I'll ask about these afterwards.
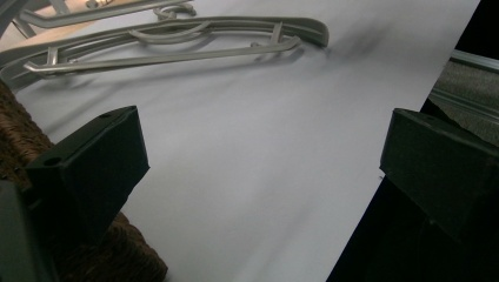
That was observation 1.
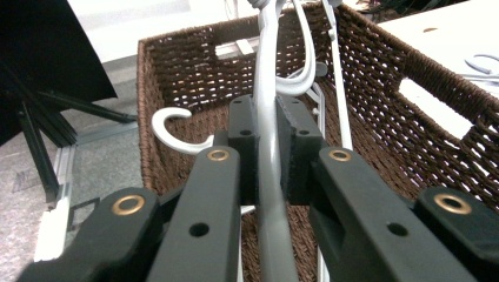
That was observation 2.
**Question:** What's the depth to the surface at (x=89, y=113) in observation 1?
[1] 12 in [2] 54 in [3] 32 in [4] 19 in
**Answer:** 1

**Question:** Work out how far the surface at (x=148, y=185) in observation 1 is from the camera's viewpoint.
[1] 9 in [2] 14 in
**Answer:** 1

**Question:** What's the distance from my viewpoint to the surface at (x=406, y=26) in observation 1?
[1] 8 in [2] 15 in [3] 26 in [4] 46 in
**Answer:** 2

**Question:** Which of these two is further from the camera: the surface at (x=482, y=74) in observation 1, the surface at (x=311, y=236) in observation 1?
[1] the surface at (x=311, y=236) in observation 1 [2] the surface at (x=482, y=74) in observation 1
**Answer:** 2

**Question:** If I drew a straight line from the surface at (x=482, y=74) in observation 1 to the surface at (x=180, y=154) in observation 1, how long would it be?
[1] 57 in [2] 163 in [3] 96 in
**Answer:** 1

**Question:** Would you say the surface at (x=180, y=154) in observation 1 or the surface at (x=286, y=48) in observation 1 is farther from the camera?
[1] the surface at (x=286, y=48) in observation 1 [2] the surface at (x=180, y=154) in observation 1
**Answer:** 1

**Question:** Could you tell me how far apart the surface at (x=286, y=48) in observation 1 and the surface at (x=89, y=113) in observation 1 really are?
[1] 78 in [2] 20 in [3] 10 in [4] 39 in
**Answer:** 3

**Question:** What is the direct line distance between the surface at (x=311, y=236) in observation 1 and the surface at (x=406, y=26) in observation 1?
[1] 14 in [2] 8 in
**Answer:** 1

